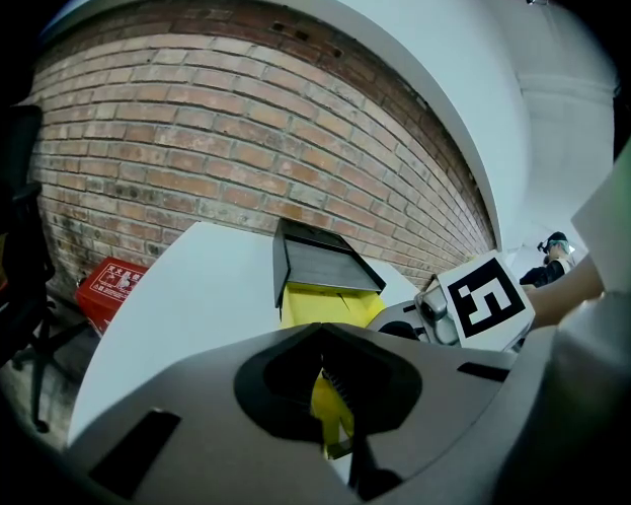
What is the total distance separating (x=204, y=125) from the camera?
10.64 inches

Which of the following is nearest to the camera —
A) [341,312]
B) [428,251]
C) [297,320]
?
[297,320]

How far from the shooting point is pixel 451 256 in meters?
0.960

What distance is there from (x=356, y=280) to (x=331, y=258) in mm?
79

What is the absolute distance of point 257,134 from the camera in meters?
0.328

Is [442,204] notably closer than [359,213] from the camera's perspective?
No

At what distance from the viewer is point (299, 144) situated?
0.371 meters

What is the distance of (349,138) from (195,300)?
0.546 m

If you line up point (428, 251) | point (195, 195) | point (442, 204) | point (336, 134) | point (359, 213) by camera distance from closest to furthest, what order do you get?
point (195, 195)
point (336, 134)
point (359, 213)
point (442, 204)
point (428, 251)

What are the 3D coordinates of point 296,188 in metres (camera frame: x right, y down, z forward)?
(-0.057, -0.190, 0.430)

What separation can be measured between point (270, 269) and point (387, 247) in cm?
55.0

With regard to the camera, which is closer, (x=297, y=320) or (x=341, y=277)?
(x=297, y=320)

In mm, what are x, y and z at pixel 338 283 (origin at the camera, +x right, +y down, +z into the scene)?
(40, 53, 259)

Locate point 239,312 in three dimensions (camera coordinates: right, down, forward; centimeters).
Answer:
(-11.2, 8.9, 20.6)

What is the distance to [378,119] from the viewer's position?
1.255 ft

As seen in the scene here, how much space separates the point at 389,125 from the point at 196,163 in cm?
60.8

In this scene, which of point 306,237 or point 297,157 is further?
point 297,157

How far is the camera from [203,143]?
0.962 ft

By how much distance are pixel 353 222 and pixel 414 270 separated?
0.600 metres

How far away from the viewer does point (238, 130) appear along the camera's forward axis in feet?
1.008

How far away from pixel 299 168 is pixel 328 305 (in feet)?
1.215

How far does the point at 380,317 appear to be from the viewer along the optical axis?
17.3cm

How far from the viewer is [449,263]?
100.6 cm
